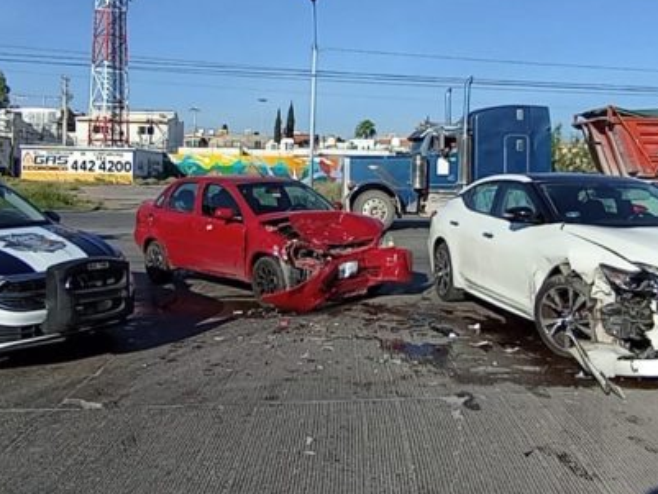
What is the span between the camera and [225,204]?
9363mm

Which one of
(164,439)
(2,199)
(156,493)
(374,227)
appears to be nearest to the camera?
(156,493)

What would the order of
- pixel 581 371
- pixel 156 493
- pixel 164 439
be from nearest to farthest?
pixel 156 493 → pixel 164 439 → pixel 581 371

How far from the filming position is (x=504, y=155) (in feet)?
55.2

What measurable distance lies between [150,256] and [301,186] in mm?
2390

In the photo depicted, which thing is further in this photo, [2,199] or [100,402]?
[2,199]

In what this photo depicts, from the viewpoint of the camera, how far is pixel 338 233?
856 cm

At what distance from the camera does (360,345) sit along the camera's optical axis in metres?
6.88

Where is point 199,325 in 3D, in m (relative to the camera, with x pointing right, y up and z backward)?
(-1.31, -0.79, -7.76)

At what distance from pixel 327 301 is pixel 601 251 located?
131 inches

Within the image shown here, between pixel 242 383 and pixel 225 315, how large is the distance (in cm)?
260

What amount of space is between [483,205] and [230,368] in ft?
11.8

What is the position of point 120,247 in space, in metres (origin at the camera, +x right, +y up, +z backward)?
(-3.98, 0.01, -14.57)

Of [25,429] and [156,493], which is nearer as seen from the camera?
[156,493]

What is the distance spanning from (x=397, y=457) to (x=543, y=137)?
45.2 ft

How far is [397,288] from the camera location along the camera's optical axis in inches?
396

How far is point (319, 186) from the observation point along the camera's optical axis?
2524cm

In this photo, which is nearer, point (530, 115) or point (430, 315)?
point (430, 315)

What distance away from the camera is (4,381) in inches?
228

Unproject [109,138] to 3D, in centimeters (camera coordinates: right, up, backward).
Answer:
(-2074, 1026, -7139)

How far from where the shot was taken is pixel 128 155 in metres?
58.4

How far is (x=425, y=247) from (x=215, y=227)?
6188mm

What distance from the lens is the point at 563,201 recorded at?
22.7 feet
